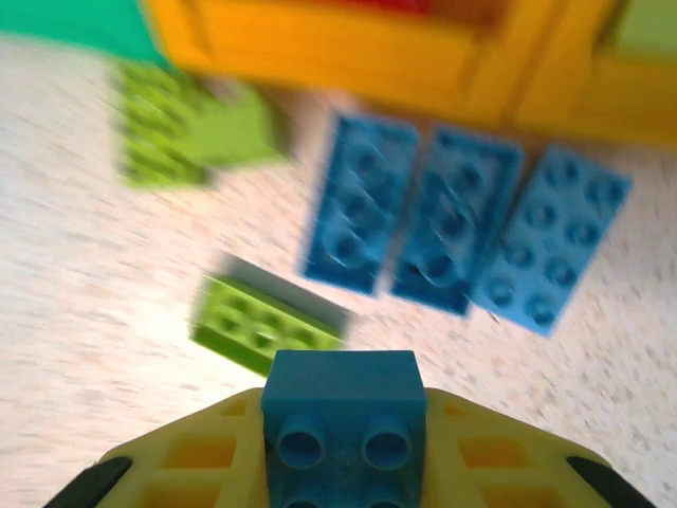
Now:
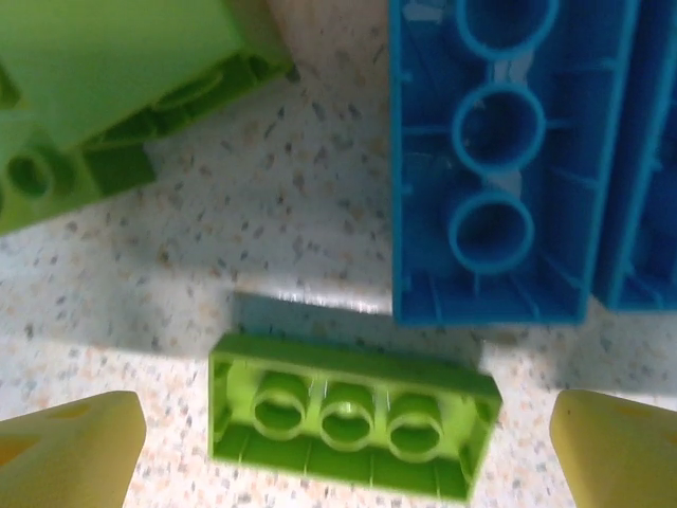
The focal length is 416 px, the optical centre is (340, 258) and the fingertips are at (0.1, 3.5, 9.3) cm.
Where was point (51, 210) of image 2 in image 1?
[167, 182]
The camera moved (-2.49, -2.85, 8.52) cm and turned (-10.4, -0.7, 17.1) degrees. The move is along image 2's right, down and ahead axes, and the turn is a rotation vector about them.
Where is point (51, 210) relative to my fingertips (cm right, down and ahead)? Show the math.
In image 1: (167, 182)
Lens distortion: small
Corrected for the turn = (167, 182) rotated by (10.4, 0.7, -17.1) degrees = (140, 159)
Shift in x = 140 - 51 = 89 px
Pixels from centre = 140 - 340 = -200 px
Depth = (focal length * move right - pixels from centre * move ahead) / shift = (416 * (-2.49) - (-200) * 8.52) / 89 = (-1035.84 - (-1704)) / 89 = 668.16 / 89 = 7.5 cm
Right of the camera = (x - centre x) * depth / focal length = (51 - 340) * 7.5 / 416 = -5.2 cm
Down from the camera = (y - centre y) * depth / focal length = (210 - 258) * 7.5 / 416 = -0.9 cm
Offset = (right, down, depth) - fingertips = (-5.2, -0.9, 7.5) - (0.1, 3.5, 9.3) = (-5.3, -4.4, -1.8) cm
Between the fingers? no
